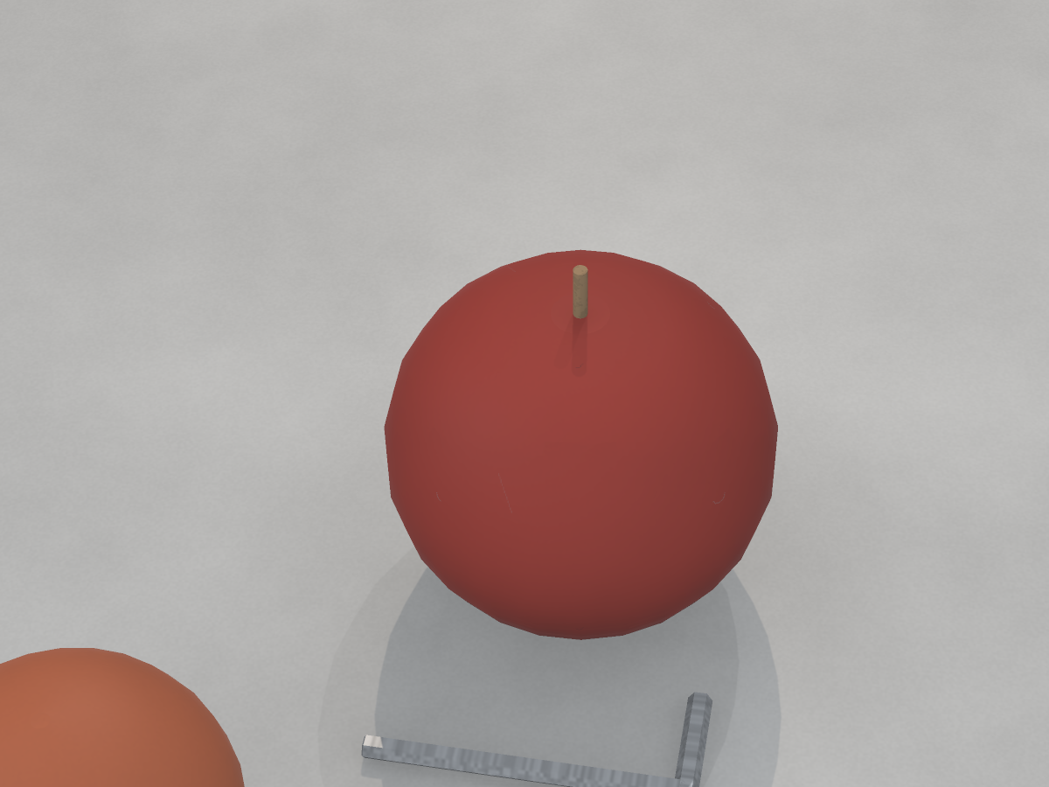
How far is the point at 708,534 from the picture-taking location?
15.41 inches

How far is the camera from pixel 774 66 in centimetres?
54.4

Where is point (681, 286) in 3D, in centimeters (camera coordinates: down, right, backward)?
(-1.9, 2.8, -40.4)

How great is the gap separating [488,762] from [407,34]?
21.7 cm

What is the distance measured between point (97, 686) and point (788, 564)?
145mm

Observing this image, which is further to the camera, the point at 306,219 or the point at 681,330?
the point at 306,219

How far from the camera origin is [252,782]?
0.405 metres

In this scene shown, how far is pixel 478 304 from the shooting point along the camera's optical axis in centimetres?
40.0

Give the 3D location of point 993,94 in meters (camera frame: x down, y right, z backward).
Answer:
(-0.070, 0.110, -0.535)

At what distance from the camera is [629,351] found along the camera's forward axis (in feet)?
1.270

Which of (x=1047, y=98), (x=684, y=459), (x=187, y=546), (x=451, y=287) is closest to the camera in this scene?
(x=684, y=459)

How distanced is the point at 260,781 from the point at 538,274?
10.3 cm

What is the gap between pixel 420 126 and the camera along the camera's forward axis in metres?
0.531

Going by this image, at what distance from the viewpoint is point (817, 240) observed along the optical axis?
50.1 centimetres

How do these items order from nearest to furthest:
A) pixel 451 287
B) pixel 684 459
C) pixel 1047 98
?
pixel 684 459 < pixel 451 287 < pixel 1047 98

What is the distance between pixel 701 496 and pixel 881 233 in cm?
13.5

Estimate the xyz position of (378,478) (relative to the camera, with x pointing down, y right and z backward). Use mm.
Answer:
(17, -29, -455)

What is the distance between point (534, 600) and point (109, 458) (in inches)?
4.35

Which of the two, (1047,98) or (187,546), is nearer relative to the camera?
(187,546)

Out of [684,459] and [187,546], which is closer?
[684,459]

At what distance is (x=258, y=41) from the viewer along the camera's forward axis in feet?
1.819

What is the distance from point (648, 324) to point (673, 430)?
2.0 cm

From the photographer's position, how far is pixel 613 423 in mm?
381
